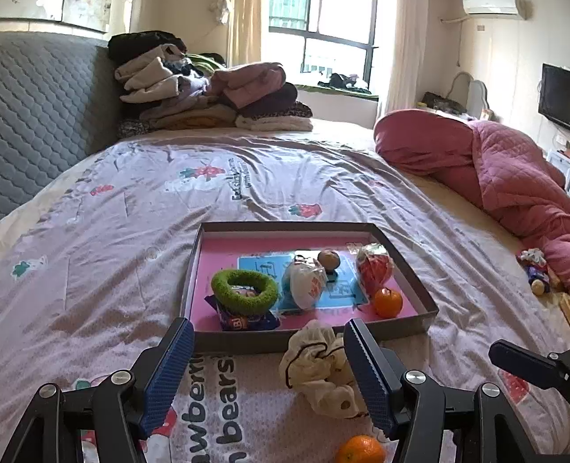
- depth reading for pixel (455, 343): 280 mm
- depth order pixel (355, 220) vs pixel (202, 397) - farther: pixel (355, 220)
- pixel (100, 432) depth from viewpoint: 44 mm
- distance camera to pixel (348, 173): 755 mm
- pixel (332, 78) camera range: 2842 mm
